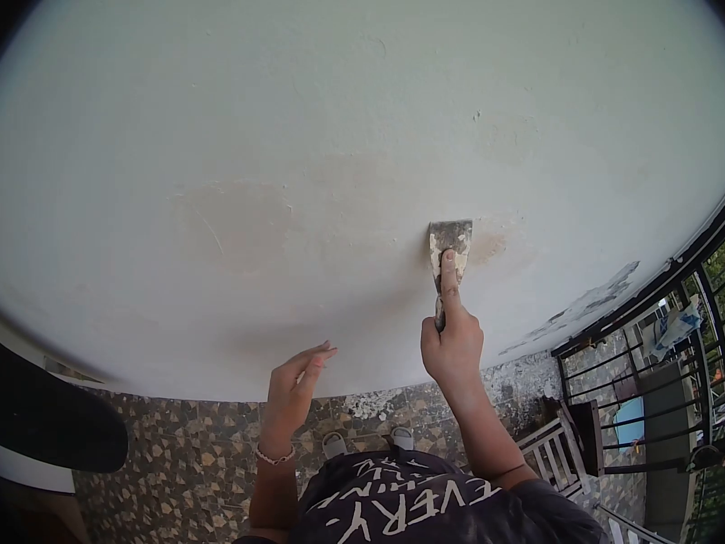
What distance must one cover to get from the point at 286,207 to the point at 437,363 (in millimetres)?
246

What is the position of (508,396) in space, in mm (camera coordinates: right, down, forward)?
(896, 771, 1429)

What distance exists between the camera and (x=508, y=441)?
313 mm

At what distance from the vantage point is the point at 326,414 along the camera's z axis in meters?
1.407

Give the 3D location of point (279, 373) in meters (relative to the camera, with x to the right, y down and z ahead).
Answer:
(-0.117, 0.141, 0.360)

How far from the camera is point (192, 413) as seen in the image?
54.52 inches

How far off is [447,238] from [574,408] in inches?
55.47

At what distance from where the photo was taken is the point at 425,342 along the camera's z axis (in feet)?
1.065

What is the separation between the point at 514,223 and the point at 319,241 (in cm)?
23.4

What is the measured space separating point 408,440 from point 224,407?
1119 millimetres

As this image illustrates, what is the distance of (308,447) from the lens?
50.94 inches

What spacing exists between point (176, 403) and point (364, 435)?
1.296 metres

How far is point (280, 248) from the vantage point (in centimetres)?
29.0

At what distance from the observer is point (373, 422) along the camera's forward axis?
1.370 metres

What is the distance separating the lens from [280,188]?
220 mm

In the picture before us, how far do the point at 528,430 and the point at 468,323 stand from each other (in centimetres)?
167.3

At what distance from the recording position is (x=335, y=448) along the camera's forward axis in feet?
4.196

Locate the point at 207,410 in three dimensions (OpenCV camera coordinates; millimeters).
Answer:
(-980, 863, 1393)
